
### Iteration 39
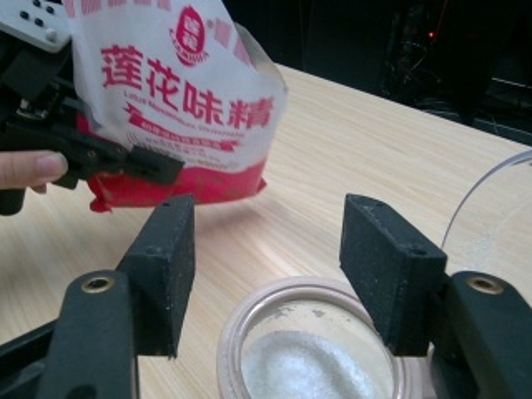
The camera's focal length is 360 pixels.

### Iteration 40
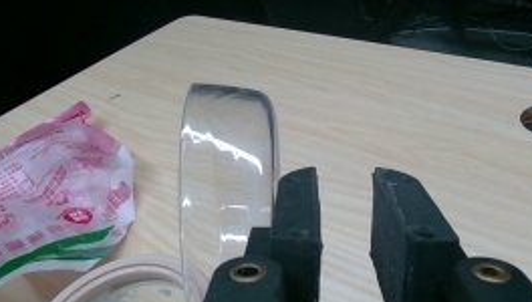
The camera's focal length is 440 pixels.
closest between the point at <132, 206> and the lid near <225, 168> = the lid near <225, 168>
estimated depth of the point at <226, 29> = 64.0cm
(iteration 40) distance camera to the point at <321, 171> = 35.9cm
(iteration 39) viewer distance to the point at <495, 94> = 193.0cm
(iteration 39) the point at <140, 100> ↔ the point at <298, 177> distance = 21.5cm
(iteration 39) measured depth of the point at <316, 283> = 17.3cm
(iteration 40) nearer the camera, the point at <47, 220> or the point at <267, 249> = the point at <267, 249>
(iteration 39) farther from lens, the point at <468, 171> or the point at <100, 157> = the point at <468, 171>
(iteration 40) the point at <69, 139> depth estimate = 40.3cm
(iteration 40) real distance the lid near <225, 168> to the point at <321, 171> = 25.1cm
